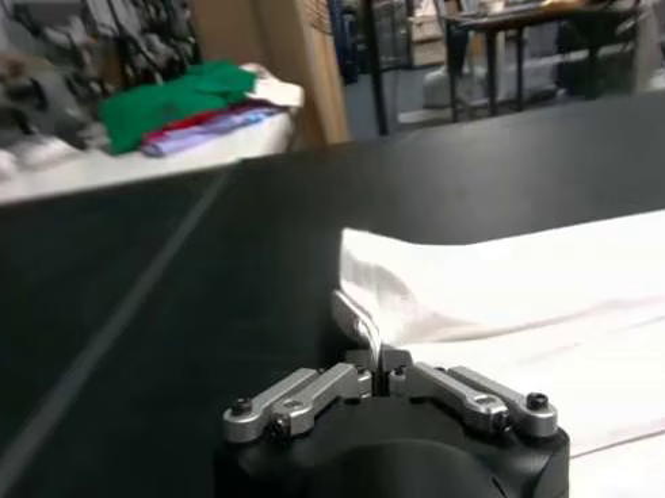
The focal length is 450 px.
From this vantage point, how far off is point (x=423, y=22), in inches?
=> ~214 in
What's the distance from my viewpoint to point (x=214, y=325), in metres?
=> ~0.30 m
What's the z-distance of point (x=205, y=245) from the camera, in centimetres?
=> ~40 cm
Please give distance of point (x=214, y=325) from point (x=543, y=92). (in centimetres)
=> ~390 cm
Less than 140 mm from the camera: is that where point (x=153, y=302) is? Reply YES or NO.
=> NO
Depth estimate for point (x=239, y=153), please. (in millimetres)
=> ~670 mm
